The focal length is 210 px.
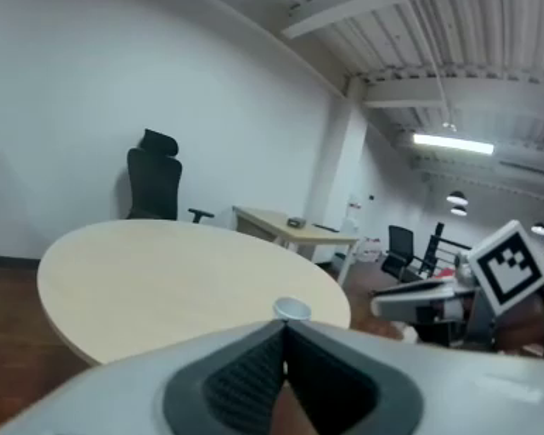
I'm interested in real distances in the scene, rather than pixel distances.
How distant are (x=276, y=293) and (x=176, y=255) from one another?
1.106 feet

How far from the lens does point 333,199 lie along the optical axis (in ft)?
8.654

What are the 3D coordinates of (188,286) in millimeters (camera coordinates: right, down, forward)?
(-204, 169, 485)

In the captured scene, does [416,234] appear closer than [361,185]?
No

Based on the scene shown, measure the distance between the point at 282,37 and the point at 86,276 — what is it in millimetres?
2350

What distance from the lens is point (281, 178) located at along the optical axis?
2312 mm

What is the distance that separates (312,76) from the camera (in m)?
2.195

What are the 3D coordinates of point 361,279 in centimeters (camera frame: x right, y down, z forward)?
(128.2, 89.1, 285.7)

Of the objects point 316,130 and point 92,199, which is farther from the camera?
point 316,130

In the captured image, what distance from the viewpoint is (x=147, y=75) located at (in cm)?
124.4

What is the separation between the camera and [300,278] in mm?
720

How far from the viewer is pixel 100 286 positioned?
36.3 cm

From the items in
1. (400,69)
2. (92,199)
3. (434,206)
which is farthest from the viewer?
(434,206)

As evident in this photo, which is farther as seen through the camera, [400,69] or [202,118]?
[400,69]

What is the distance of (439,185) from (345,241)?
5.262 m

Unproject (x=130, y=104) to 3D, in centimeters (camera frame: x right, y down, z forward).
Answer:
(-100.9, -80.6, 124.8)

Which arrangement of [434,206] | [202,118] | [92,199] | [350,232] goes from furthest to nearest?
[434,206] → [350,232] → [202,118] → [92,199]

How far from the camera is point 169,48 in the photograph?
126.4 centimetres

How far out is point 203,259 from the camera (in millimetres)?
670

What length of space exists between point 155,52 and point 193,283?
5.544 feet

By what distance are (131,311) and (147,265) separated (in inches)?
8.15

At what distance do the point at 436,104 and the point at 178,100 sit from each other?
266.0cm

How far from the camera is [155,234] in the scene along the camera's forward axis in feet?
2.487
